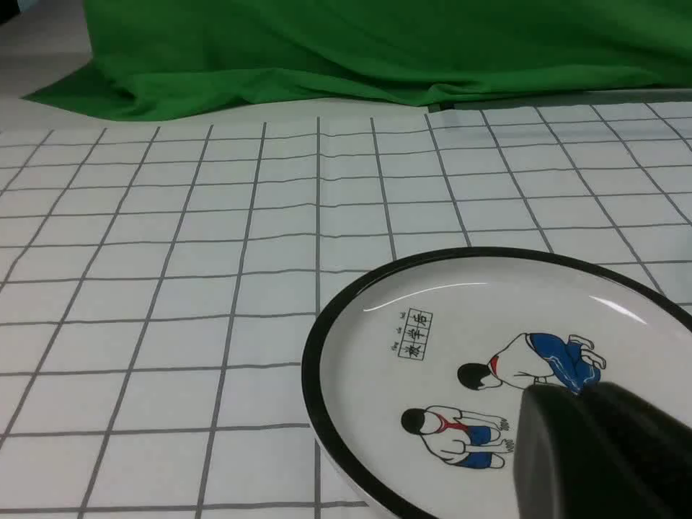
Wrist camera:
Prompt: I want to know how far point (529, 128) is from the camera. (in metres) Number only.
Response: 0.544

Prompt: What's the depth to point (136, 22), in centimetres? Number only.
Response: 59.3

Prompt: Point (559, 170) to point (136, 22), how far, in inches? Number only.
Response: 15.5

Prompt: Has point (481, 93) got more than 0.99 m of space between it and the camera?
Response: No.

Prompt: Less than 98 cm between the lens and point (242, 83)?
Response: Yes.

